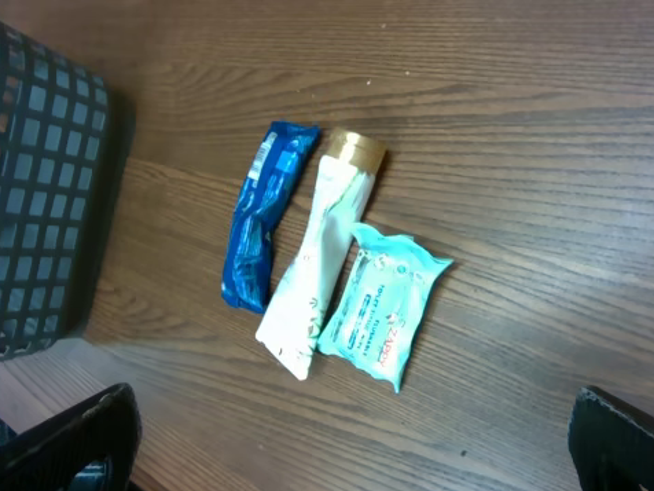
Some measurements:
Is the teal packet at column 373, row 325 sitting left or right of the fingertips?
Right.
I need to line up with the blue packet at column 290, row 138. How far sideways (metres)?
Left 0.060 m.
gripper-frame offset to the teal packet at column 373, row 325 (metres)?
Right 0.015 m / down 0.132 m / forward 0.222 m.
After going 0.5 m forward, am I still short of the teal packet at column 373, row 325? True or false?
False.
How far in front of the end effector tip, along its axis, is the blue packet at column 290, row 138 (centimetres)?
34.8 cm.
